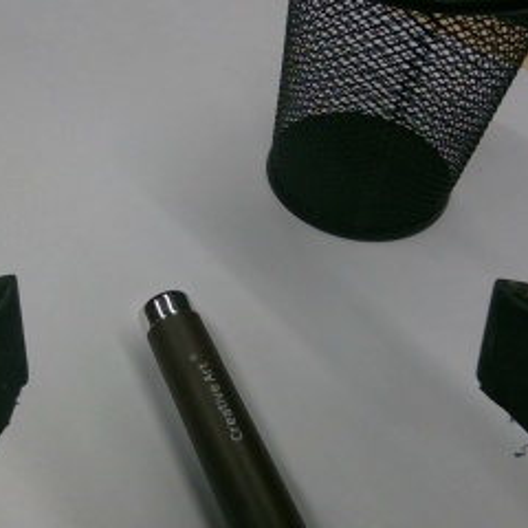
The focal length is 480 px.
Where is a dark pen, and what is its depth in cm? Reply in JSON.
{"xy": [216, 423], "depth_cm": 13.4}
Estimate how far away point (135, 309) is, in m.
0.180
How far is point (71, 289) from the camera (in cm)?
18.6
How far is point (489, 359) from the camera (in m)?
0.090
